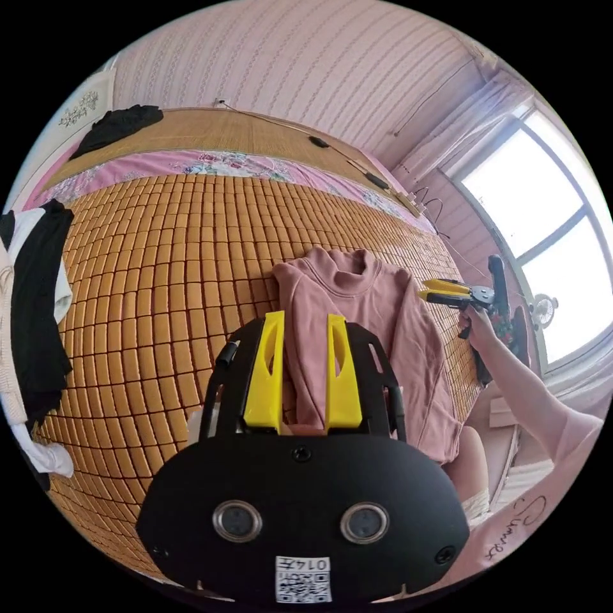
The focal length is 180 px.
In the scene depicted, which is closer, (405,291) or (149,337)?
(149,337)

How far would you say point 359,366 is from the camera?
8.3 centimetres

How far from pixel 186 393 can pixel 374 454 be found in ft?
0.671

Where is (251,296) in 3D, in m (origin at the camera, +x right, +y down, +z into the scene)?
(-0.084, -0.025, 0.250)

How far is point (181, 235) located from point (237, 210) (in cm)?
12.3

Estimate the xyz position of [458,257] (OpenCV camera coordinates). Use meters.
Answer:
(1.280, -0.481, 1.183)

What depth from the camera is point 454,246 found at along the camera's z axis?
47.19 inches

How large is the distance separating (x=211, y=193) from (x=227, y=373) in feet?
1.270

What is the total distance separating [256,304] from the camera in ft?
0.814

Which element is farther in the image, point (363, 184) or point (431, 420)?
point (363, 184)

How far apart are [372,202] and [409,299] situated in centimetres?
46.6

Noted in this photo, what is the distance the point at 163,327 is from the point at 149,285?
0.065 meters

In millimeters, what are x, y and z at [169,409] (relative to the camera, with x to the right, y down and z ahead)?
(-157, 107, 147)

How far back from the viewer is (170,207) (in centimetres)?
23.6

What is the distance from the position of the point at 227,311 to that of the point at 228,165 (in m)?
0.420

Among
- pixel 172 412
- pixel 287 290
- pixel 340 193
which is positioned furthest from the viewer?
pixel 340 193

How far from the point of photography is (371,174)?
0.754 meters

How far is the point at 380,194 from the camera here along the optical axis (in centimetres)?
72.4

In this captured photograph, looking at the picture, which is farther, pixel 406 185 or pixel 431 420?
pixel 406 185

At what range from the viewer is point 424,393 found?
1.053ft

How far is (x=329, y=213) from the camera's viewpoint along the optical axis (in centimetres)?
42.8

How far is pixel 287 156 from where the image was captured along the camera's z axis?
0.497m

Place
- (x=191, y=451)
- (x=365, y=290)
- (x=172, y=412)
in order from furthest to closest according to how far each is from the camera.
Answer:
(x=365, y=290)
(x=172, y=412)
(x=191, y=451)
